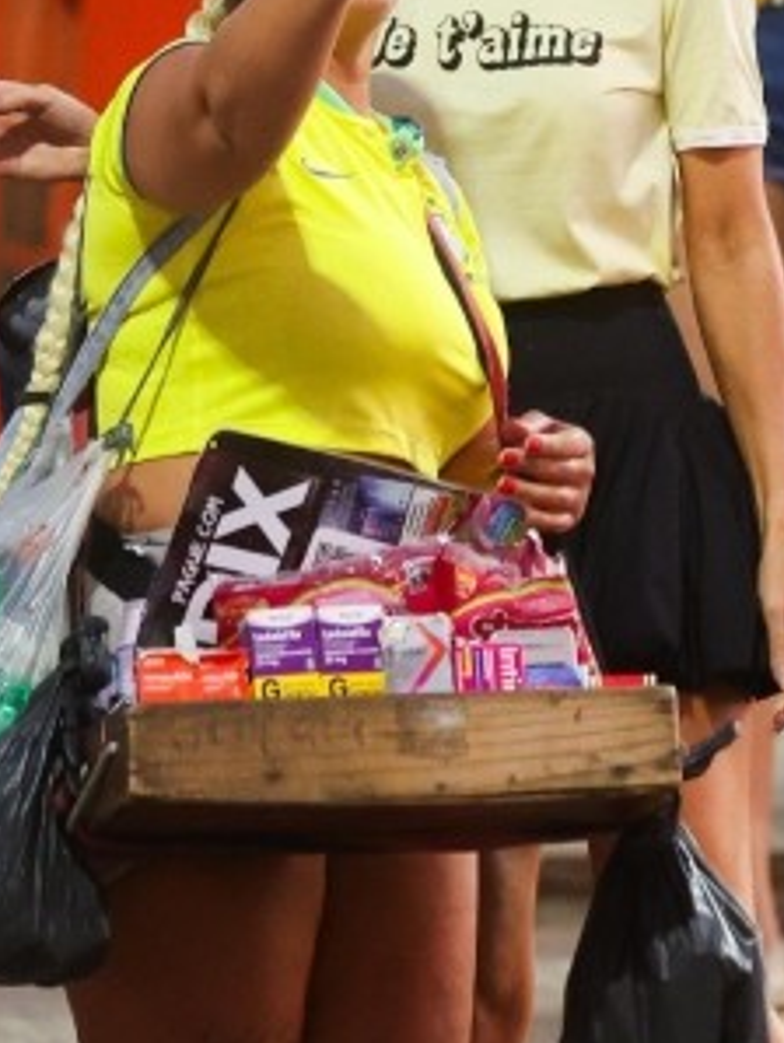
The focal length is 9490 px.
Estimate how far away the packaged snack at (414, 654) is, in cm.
778.1
